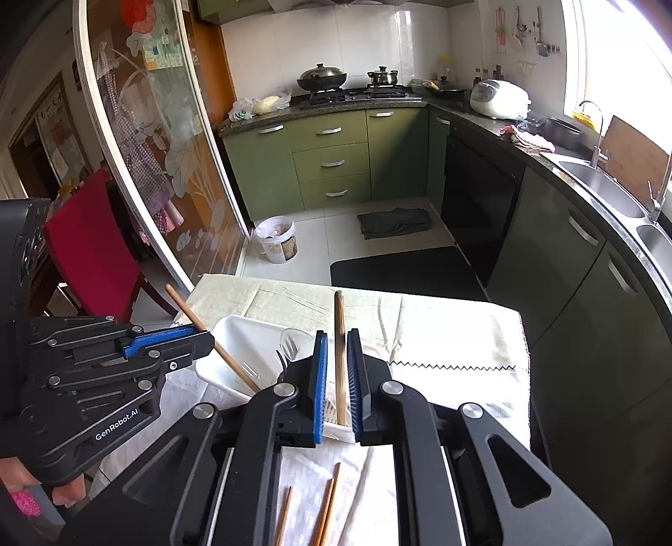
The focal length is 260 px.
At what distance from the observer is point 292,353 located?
0.196 meters

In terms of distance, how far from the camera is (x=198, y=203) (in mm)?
1095

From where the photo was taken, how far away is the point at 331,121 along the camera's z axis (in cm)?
130.0

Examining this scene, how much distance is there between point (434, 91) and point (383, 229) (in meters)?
0.998

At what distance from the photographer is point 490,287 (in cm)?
107.2

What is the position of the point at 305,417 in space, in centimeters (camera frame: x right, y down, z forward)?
(-0.9, 4.3, 7.0)

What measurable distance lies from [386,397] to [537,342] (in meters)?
1.007

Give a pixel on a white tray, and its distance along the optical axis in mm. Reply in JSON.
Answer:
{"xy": [223, 331], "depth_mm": 209}

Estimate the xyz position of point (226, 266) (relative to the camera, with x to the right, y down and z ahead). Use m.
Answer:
(-0.594, -0.059, 1.341)

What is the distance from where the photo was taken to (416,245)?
150.3cm

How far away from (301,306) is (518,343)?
0.345 metres

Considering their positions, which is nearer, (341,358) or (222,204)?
(341,358)

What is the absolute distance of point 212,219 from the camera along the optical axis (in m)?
1.235

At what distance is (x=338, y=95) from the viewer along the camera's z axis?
1.359 meters

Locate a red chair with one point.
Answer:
(88, 243)

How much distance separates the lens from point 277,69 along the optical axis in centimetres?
140.0

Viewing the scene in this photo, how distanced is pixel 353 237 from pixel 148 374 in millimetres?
1592

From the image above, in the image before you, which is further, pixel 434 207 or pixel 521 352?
pixel 434 207

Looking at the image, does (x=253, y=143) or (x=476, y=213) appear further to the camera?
(x=253, y=143)
